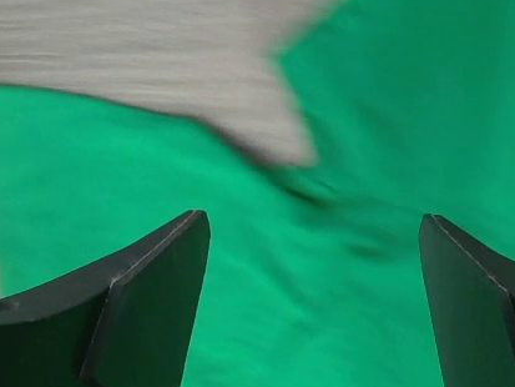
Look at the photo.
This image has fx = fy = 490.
What is the lateral distance, with direction, from the gripper tips to the green cloth at (x=499, y=85)? (in m)

right: 0.087 meters

How far to go forward till I'm level with the green cloth at (x=499, y=85)? (in m)

0.094 meters

